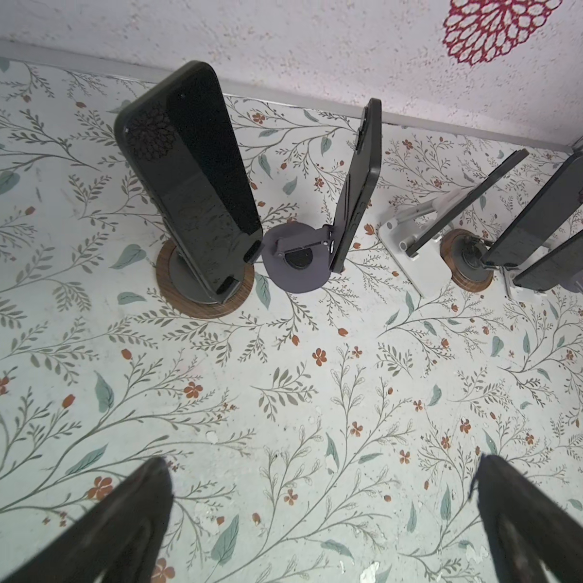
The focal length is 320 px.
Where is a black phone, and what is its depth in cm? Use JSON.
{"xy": [173, 130], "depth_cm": 18.0}
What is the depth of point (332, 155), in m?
0.453
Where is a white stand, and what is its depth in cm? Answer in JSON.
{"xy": [426, 270], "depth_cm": 44.0}
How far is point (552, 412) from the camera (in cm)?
45.2
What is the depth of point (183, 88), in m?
0.177
